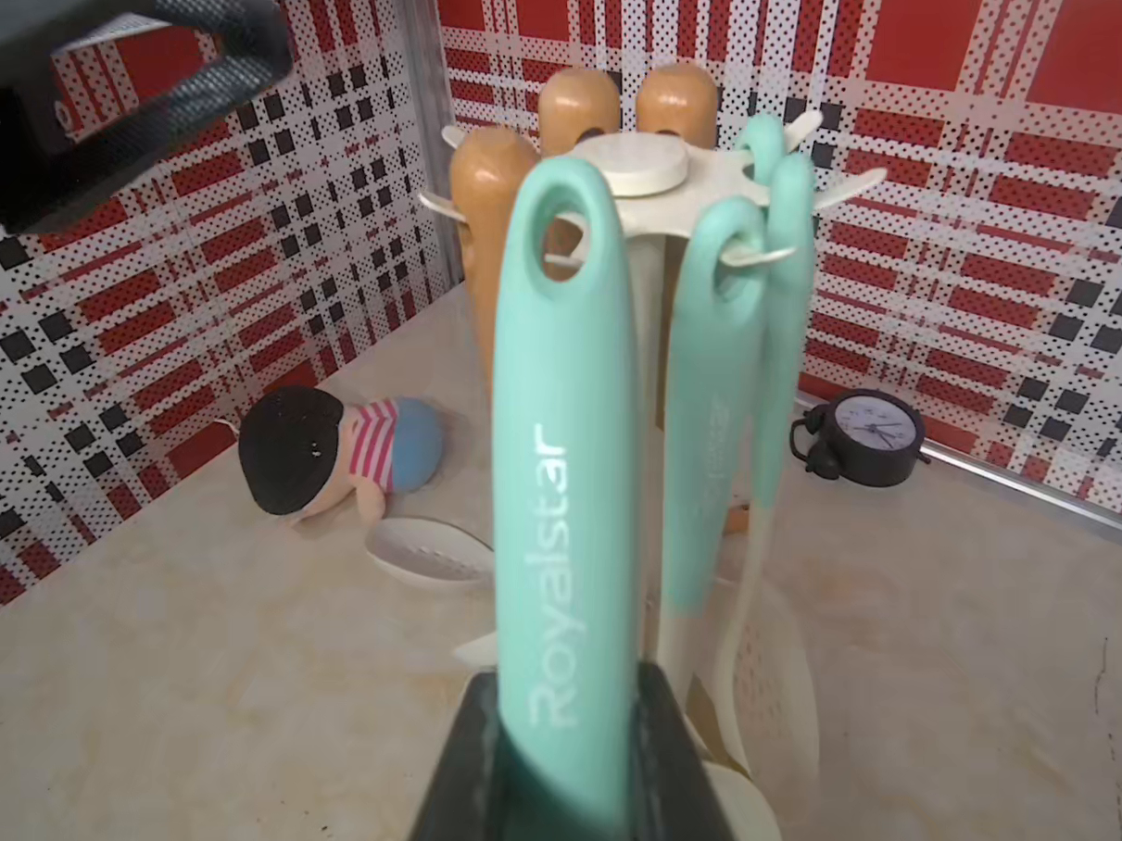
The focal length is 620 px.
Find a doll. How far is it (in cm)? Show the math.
Position in the image: (322, 449)
Edges: (239, 453), (440, 458)
Size in the image = √((440 - 239)² + (458 - 453)²) = 201 px
Actual size ≈ 17.3 cm
Distance = focal length × actual size / size in the image = 620 × 17.3 / 201 = 53.4 cm
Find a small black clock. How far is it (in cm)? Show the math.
Position in the image: (865, 426)
Edges: (849, 479), (864, 390)
Size in the image = √((864 - 849)² + (479 - 390)²) = 90 px
Actual size ≈ 8.8 cm
Distance = focal length × actual size / size in the image = 620 × 8.8 / 90 = 60.6 cm
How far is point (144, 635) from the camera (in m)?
0.509
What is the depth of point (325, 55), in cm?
66.9
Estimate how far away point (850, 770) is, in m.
0.414
